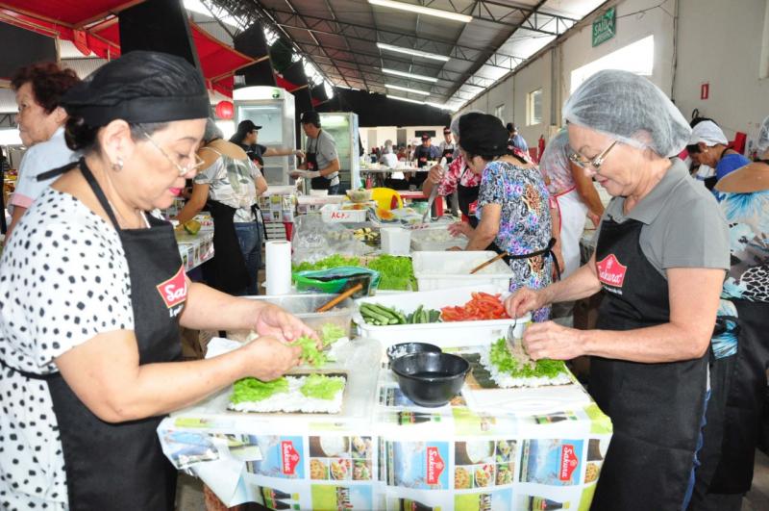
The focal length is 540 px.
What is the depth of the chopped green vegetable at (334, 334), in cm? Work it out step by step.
Opposite edges: (319, 335), (347, 335)
Real size ≈ 10.0 cm
Size in the image = 347 − 319 = 28 px
Distance from the camera = focal length × real size ÷ size in the image = 540 × 10.0 ÷ 28 = 192.9 cm
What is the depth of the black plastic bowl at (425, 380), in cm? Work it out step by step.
Opposite edges: (390, 367), (469, 367)
Real size ≈ 23.2 cm
Size in the image = 469 − 390 = 79 px
Distance from the camera = focal length × real size ÷ size in the image = 540 × 23.2 ÷ 79 = 158.6 cm
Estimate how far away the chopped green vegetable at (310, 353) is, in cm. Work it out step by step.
Opposite edges: (305, 336), (316, 366)
Real size ≈ 9.8 cm
Size in the image = √((316 − 305)² + (366 − 336)²) = 32 px
Distance from the camera = focal length × real size ÷ size in the image = 540 × 9.8 ÷ 32 = 165.4 cm
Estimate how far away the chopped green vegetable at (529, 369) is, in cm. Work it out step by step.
Opposite edges: (492, 343), (564, 372)
Real size ≈ 24.5 cm
Size in the image = √((564 − 492)² + (372 − 343)²) = 78 px
Distance from the camera = focal length × real size ÷ size in the image = 540 × 24.5 ÷ 78 = 169.6 cm
